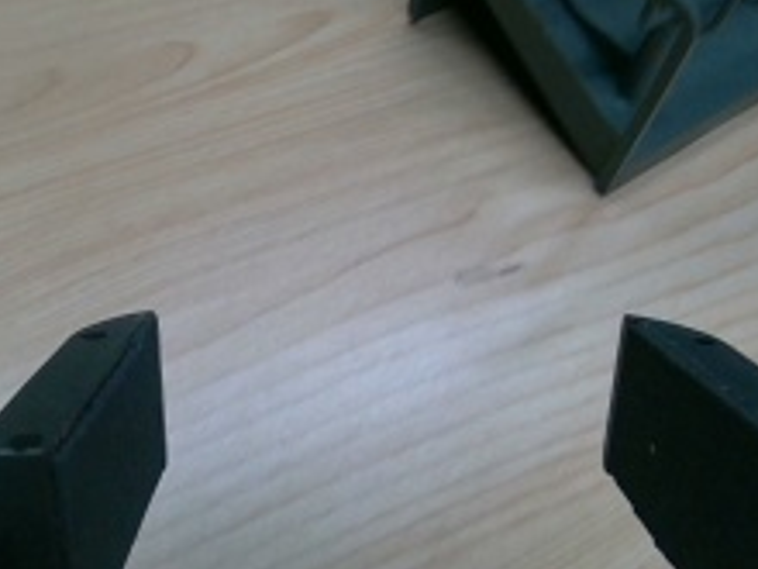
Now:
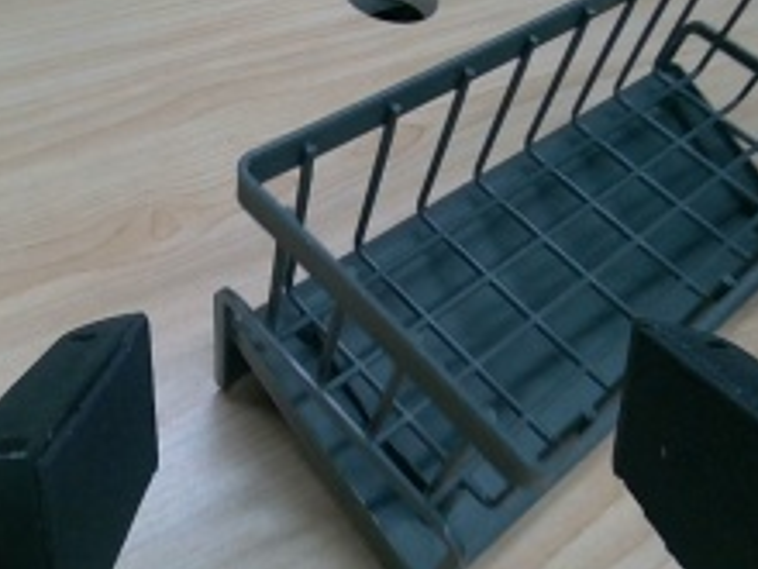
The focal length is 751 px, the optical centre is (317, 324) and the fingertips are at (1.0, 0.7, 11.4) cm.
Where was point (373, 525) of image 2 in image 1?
[574, 93]
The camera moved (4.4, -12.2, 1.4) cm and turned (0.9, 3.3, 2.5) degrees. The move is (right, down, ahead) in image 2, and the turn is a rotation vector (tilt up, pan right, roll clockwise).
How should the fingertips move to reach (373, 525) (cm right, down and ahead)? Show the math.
In image 1: (574, 93)
Lens distortion: small
Without the rotation = (574, 93) rotated by (-0.9, -3.3, -2.5) degrees = (516, 100)
Shift in y = 100 - 525 = -425 px
Pixels from centre = 100 - 324 = -224 px
Depth = (focal length × move down - pixels from centre × move ahead) / shift = (751 × (-12.2) - (-224) × 1.4) / (-425) = (-9162.2 - (-313.6)) / (-425) = -8848.6 / (-425) = 20.8 cm
Right of the camera = (x - centre x) × depth / focal length = (373 - 317) × 20.8 / 751 = 1.6 cm
Down from the camera = (y - centre y) × depth / focal length = (525 - 324) × 20.8 / 751 = 5.6 cm
Offset = (right, down, depth) - fingertips = (1.6, 5.6, 20.8) - (1.0, 0.7, 11.4) = (0.6, 4.9, 9.4) cm
Between the fingers? no
